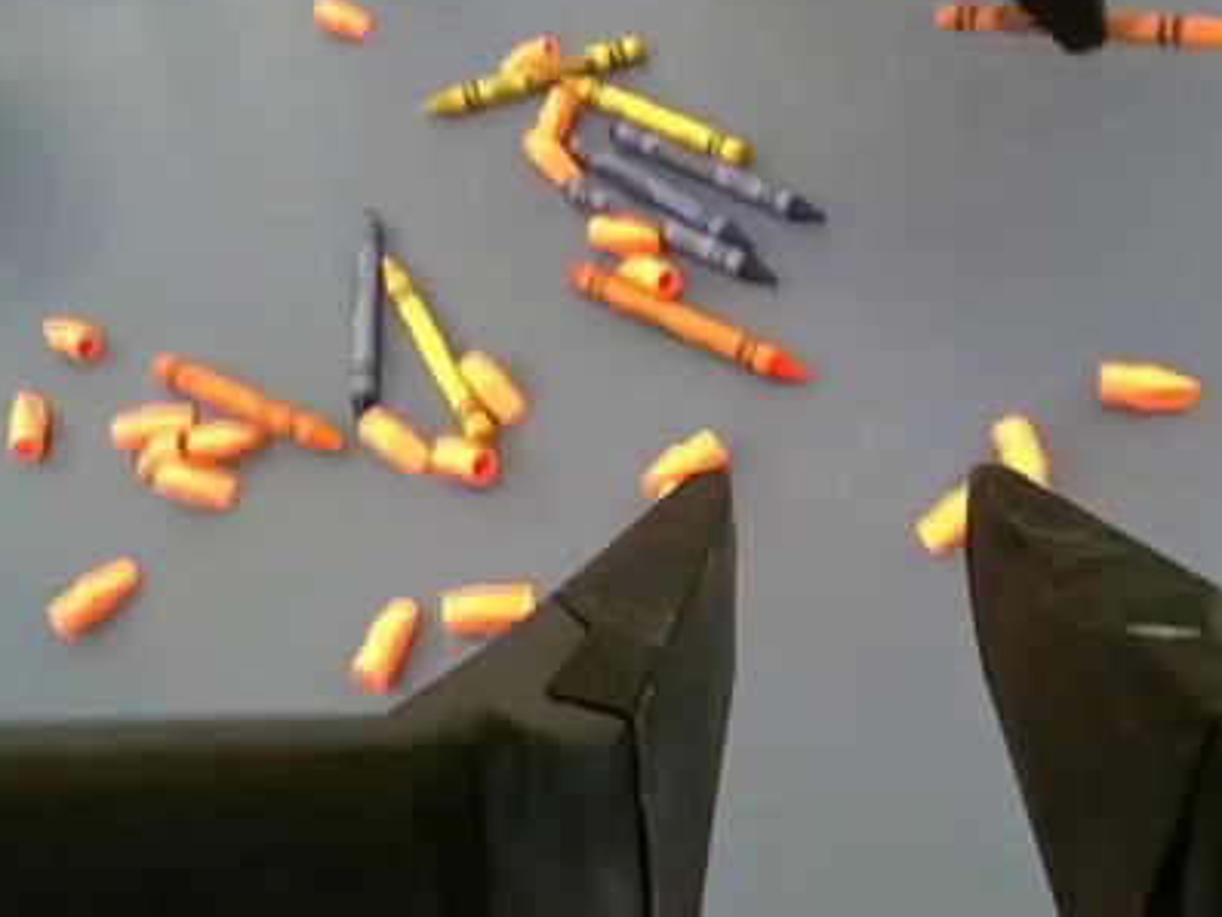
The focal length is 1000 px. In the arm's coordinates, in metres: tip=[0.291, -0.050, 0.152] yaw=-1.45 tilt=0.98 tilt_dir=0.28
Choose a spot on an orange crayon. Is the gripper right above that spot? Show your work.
Orange crayon: pixel (684, 321)
Going straight down, the gripper lands at: (953, 802)
Offset right in the picture: about -0.067 m
Offset up in the picture: about 0.142 m
Picture right, in the arm's axes = (cos(yaw), sin(yaw)) = (cos(-1.45), sin(-1.45)) = (0.121, -0.993)
Picture up, in the arm's axes = (-sin(yaw), cos(yaw)) = (0.993, 0.121)
Move = offset right * picture right + offset up * picture up = -0.067 * (0.121, -0.993) + 0.142 * (0.993, 0.121) = (0.133, 0.084) m
Goal = tip + move = (0.291, -0.050) + (0.133, 0.084) = (0.424, 0.034) m
Length of the move = sqrt(0.133^2 + 0.084^2) = 0.157 m
Lined up (within 0.02 m)? 0.157 >= 0.02, so no
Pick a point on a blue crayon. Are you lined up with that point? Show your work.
Blue crayon: pixel (727, 176)
Going straight down, the gripper lands at: (953, 802)
Offset right in the picture: about -0.054 m
Offset up in the picture: about 0.202 m
Picture right, in the arm's axes = (cos(yaw), sin(yaw)) = (cos(-1.45), sin(-1.45)) = (0.121, -0.993)
Picture up, in the arm's axes = (-sin(yaw), cos(yaw)) = (0.993, 0.121)
Move = offset right * picture right + offset up * picture up = -0.054 * (0.121, -0.993) + 0.202 * (0.993, 0.121) = (0.194, 0.078) m
Goal = tip + move = (0.291, -0.050) + (0.194, 0.078) = (0.485, 0.028) m
Length of the move = sqrt(0.194^2 + 0.078^2) = 0.209 m
Lined up (within 0.02 m)? 0.209 >= 0.02, so no
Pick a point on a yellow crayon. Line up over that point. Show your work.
Yellow crayon: pixel (410, 306)
Going straight down, the gripper lands at: (953, 802)
Offset right in the picture: about -0.166 m
Offset up in the picture: about 0.164 m
Picture right, in the arm's axes = (cos(yaw), sin(yaw)) = (cos(-1.45), sin(-1.45)) = (0.121, -0.993)
Picture up, in the arm's axes = (-sin(yaw), cos(yaw)) = (0.993, 0.121)
Move = offset right * picture right + offset up * picture up = -0.166 * (0.121, -0.993) + 0.164 * (0.993, 0.121) = (0.143, 0.185) m
Goal = tip + move = (0.291, -0.050) + (0.143, 0.185) = (0.434, 0.135) m
Length of the move = sqrt(0.143^2 + 0.185^2) = 0.234 m
Lined up before moving (within 0.02 m)? 0.234 >= 0.02, so no
